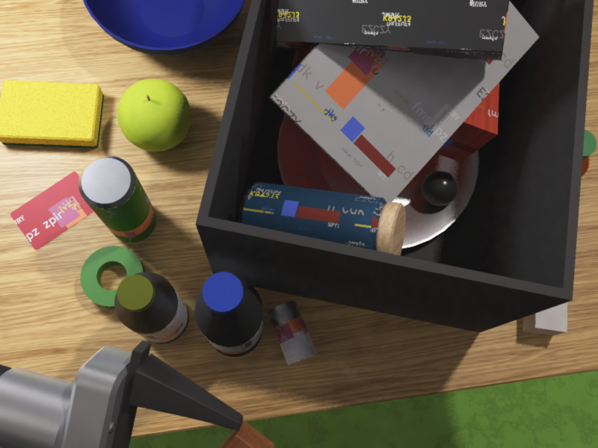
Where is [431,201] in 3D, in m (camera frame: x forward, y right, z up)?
(0.712, 0.148, 0.025)

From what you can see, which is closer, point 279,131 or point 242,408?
point 242,408

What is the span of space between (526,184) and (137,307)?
388 mm

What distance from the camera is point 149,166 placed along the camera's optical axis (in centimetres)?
74.2

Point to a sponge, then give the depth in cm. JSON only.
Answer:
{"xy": [51, 114], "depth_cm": 72.5}

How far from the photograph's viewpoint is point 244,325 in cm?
53.7

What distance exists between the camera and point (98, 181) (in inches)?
23.35

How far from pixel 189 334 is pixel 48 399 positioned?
0.330 m

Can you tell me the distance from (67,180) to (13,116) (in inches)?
3.62

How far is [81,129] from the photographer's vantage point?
2.370 feet

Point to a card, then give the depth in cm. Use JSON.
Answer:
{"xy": [51, 211], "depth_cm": 71.9}

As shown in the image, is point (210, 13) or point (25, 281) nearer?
point (25, 281)

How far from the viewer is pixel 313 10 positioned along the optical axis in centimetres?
56.6

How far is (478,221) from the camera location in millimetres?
743

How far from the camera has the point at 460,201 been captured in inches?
28.64

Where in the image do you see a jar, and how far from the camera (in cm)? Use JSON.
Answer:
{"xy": [327, 216], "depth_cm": 58.0}

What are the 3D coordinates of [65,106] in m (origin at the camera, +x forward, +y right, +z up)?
(0.729, -0.266, 0.134)

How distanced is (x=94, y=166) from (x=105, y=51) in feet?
0.804

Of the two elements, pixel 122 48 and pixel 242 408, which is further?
pixel 122 48

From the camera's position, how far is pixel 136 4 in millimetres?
794
